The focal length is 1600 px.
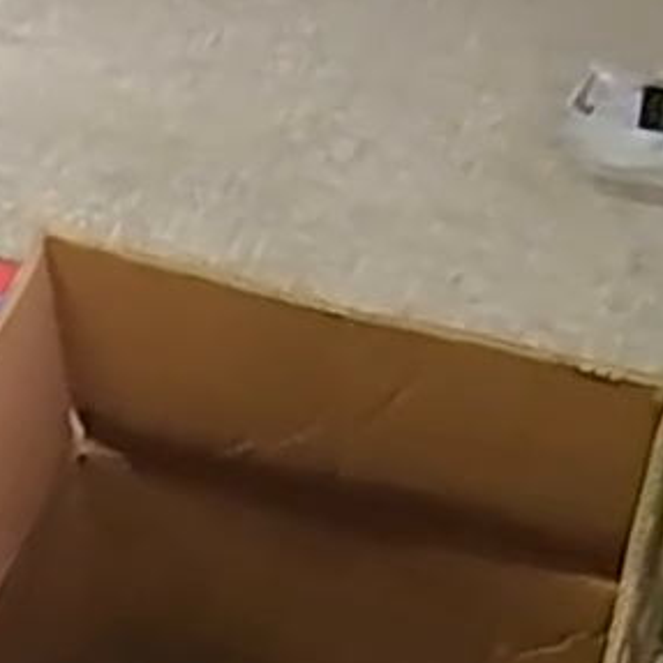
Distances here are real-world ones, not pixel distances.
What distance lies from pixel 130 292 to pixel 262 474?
15.3 cm

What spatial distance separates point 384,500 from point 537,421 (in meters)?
0.13

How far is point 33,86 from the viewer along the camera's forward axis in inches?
69.72

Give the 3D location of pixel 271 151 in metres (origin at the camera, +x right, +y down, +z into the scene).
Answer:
(-0.063, -0.188, 1.699)

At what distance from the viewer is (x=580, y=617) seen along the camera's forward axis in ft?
3.10

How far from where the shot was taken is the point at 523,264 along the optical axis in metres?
1.60

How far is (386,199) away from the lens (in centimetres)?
164.2

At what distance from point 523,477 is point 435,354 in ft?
0.33

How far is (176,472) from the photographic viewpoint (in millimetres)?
957

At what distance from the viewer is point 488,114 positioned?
1.65 metres

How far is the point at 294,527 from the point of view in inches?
37.95

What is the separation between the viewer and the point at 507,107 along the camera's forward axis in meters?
1.68

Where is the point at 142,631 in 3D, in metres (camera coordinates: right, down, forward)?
(-0.130, 0.205, 1.080)

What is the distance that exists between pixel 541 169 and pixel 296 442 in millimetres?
831

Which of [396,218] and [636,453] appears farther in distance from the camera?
[396,218]

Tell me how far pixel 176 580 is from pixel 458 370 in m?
0.31

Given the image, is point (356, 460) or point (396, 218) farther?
point (396, 218)

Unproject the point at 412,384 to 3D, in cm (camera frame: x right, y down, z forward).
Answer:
(4.2, 2.8, 83.4)

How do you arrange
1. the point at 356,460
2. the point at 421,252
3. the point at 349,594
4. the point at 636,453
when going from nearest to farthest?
1. the point at 636,453
2. the point at 356,460
3. the point at 349,594
4. the point at 421,252

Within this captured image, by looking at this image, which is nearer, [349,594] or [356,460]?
[356,460]

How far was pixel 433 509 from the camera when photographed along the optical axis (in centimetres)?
91.4

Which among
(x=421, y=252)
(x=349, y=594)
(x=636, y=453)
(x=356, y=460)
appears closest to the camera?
(x=636, y=453)

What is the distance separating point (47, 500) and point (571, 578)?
0.33m
